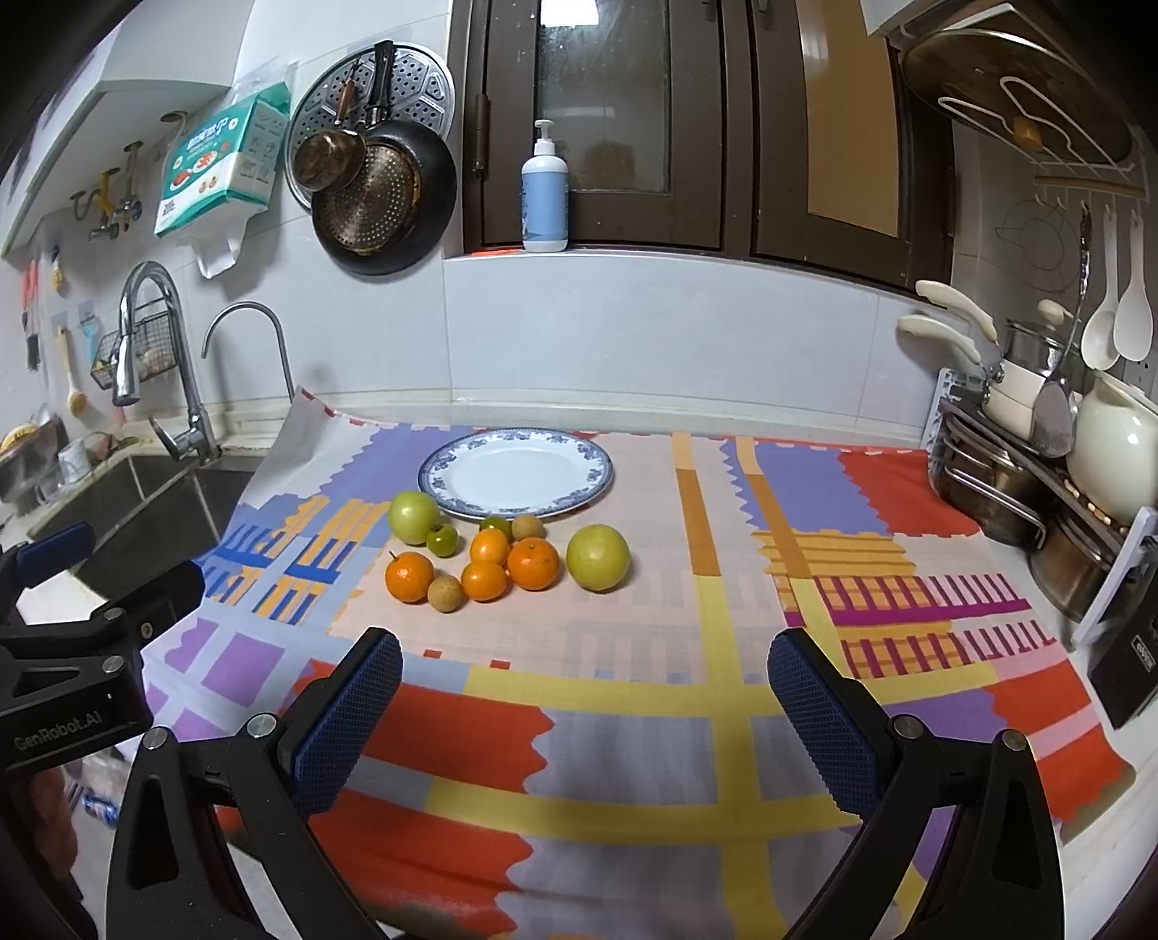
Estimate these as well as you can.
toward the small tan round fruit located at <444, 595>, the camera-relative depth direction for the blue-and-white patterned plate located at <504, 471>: closer
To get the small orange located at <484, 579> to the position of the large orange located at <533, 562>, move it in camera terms 1.4 inches to the right, 0.5 inches up and 0.4 inches forward.
